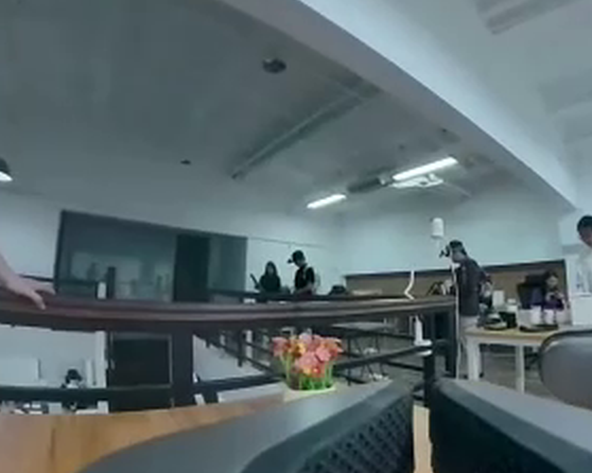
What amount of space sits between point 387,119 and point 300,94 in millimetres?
1345

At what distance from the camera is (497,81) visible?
2404mm

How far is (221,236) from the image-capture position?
21.705 ft

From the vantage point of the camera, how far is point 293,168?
658.1 cm

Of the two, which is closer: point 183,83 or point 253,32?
point 253,32

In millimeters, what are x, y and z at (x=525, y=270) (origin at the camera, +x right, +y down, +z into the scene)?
(3728, 624, 4375)

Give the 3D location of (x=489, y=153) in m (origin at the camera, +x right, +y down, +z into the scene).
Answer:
(1.674, -0.763, 2.438)

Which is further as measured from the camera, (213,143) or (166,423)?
(213,143)

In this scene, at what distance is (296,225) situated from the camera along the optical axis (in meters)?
7.158

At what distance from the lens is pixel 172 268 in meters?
6.304

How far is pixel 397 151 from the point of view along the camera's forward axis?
544.8 centimetres

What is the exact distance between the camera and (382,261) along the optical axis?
21.848 ft

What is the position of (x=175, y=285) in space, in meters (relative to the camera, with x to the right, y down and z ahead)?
(-2.268, 0.892, 6.277)

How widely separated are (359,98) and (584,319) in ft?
11.852

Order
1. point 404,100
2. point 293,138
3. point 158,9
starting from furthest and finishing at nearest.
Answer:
point 293,138, point 158,9, point 404,100

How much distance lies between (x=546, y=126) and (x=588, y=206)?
5.402 feet

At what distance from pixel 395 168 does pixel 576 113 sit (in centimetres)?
337.0

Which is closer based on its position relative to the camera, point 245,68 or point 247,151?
point 245,68

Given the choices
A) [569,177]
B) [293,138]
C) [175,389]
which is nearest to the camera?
[175,389]

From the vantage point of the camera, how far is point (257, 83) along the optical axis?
13.376 feet

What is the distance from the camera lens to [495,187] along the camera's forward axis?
16.327 ft

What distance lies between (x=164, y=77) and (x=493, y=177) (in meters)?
5.450

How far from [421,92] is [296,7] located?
929 millimetres
